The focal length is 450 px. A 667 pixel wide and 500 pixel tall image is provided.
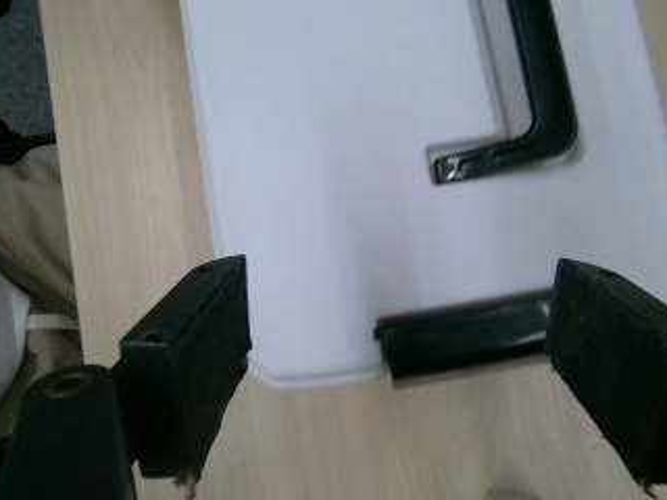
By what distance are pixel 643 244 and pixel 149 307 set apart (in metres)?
0.28

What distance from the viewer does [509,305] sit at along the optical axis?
157mm

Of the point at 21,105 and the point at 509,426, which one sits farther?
the point at 21,105

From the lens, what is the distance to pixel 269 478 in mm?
297

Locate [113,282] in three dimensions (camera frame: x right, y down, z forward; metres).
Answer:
(-0.150, 0.022, 0.316)

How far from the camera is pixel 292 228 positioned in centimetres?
16.5

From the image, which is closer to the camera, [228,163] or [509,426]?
[228,163]

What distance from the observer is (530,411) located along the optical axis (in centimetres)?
29.5

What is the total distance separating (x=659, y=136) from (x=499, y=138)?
0.206 ft

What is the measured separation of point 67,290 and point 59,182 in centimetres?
9.6

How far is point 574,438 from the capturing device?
0.956ft

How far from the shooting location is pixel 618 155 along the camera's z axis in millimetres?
164

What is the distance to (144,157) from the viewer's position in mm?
325

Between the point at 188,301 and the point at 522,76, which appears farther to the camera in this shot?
the point at 522,76

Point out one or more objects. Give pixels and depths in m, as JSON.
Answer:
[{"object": "black latch", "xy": [461, 336], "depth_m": 0.157}, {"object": "handle", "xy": [549, 101], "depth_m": 0.156}]

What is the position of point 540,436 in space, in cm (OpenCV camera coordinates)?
(13.7, 12.4, 29.3)

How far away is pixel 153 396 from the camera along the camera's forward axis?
0.07m

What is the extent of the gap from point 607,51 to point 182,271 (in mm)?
270
